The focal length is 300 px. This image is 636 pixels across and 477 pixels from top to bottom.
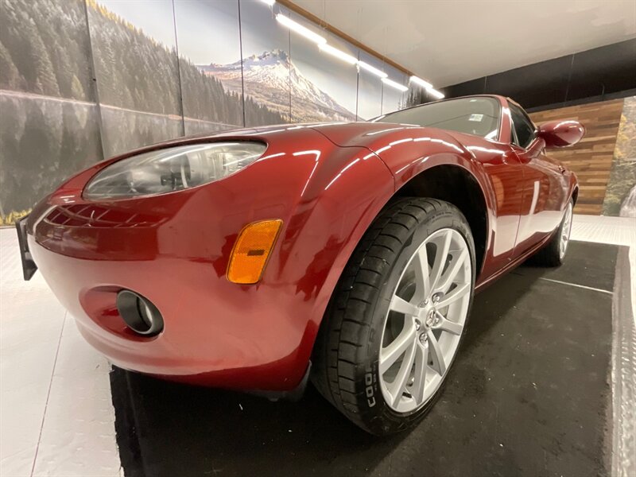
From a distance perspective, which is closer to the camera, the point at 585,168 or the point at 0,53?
the point at 0,53

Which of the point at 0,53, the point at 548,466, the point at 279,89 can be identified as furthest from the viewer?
the point at 279,89

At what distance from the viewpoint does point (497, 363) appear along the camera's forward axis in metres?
1.03

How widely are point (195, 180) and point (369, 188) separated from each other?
1.12 ft

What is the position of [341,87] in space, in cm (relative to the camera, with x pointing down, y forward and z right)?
(-317, 621, 49)

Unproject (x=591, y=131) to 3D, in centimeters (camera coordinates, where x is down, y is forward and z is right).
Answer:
(-228, 633, 583)

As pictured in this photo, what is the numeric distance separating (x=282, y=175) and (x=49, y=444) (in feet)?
2.85

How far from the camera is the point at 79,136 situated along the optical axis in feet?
10.9

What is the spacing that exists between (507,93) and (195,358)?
10.0 metres

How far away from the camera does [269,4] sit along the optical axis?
184 inches

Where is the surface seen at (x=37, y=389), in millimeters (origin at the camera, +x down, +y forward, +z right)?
(456, 893, -843)

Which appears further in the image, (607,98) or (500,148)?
(607,98)

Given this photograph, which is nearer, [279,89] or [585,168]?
[279,89]

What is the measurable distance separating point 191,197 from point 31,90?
13.0 feet

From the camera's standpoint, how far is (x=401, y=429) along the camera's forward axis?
728mm

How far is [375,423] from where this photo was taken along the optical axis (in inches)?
26.2

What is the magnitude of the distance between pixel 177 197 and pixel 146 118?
3964 mm

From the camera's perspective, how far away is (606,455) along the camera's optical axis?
706mm

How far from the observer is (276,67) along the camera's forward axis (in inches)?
195

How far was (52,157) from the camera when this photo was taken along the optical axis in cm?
320

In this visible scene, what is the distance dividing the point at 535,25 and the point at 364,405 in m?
7.68

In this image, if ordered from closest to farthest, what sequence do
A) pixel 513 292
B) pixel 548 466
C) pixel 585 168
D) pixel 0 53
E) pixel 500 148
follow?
1. pixel 548 466
2. pixel 500 148
3. pixel 513 292
4. pixel 0 53
5. pixel 585 168

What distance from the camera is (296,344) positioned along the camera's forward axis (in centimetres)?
57
